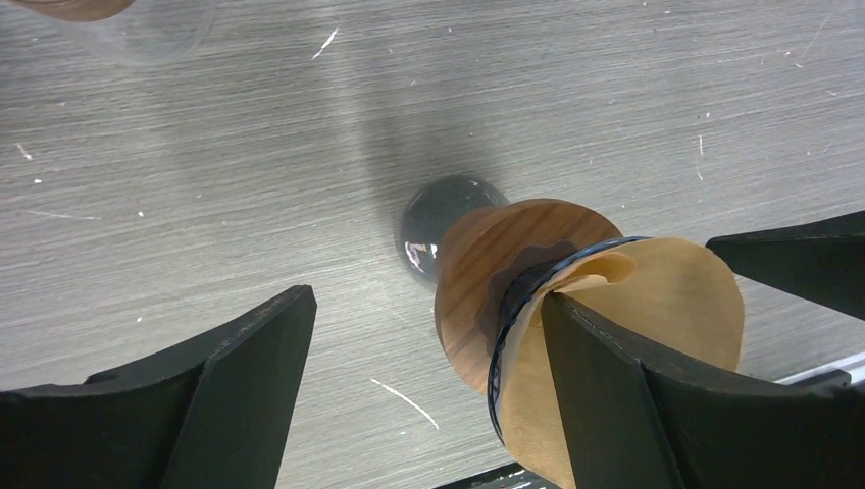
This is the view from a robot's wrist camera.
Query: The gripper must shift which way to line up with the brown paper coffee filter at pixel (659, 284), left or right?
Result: The answer is right.
